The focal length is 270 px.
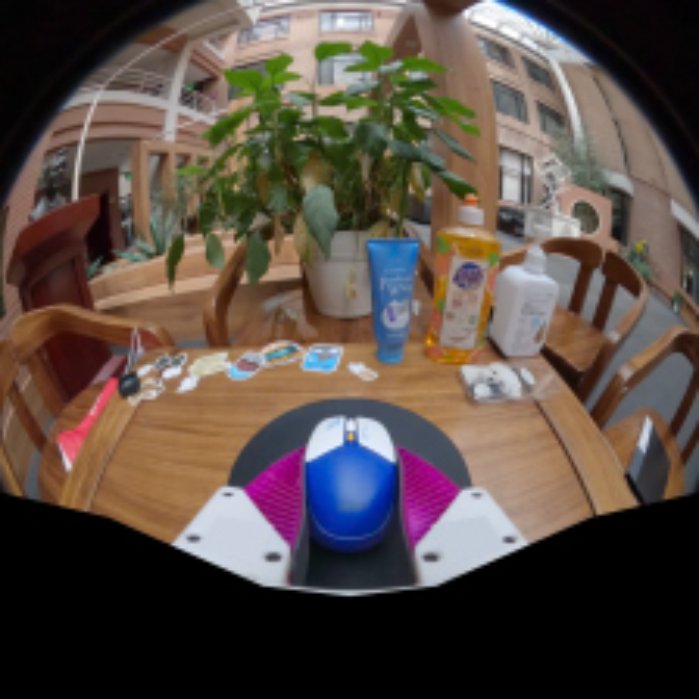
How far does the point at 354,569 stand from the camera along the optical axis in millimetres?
146

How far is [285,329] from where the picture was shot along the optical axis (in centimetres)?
82.8

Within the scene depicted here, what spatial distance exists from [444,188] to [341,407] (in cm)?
139.4

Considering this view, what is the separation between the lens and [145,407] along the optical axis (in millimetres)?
280

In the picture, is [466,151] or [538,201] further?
[538,201]

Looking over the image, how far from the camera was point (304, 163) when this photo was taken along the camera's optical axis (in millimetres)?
561

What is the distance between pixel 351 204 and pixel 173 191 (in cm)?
599.9

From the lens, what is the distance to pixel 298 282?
4.349 feet

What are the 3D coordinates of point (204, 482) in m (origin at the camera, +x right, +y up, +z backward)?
(-0.136, -0.125, -0.206)

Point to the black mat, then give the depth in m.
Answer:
(351, 407), 0.289 m

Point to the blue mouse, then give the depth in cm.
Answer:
(351,485), 12.2 cm

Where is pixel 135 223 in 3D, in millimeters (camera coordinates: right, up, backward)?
(-4154, 2435, -3555)

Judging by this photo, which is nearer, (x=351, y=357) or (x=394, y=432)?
(x=394, y=432)

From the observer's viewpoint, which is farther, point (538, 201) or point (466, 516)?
point (538, 201)

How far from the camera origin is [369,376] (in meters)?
0.339

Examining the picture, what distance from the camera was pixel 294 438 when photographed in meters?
0.253

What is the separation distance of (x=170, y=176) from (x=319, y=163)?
20.161 feet

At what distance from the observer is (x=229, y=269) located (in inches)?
29.70

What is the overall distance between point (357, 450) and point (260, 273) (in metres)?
0.613
